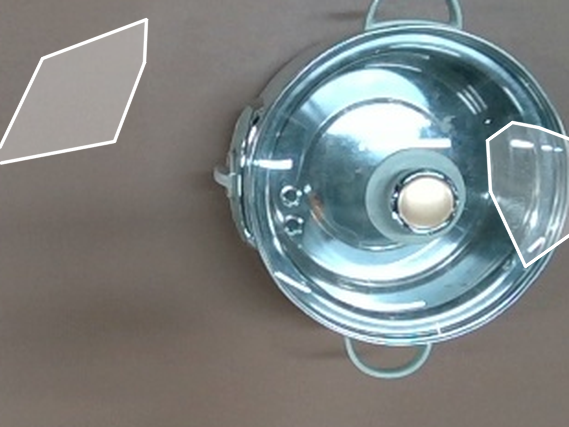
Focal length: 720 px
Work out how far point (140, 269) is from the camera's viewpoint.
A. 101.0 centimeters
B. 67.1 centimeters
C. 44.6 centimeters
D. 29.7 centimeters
B. 67.1 centimeters
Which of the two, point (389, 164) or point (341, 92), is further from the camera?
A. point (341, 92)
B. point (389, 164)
A. point (341, 92)
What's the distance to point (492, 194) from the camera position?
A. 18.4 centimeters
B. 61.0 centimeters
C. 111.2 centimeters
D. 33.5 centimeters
B. 61.0 centimeters
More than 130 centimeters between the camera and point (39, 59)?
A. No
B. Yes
A. No
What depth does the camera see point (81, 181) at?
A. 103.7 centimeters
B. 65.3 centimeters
B. 65.3 centimeters
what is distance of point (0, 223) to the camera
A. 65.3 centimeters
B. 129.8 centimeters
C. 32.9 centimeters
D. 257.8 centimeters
A. 65.3 centimeters
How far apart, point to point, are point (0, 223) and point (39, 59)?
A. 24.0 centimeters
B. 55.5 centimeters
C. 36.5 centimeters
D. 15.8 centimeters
D. 15.8 centimeters
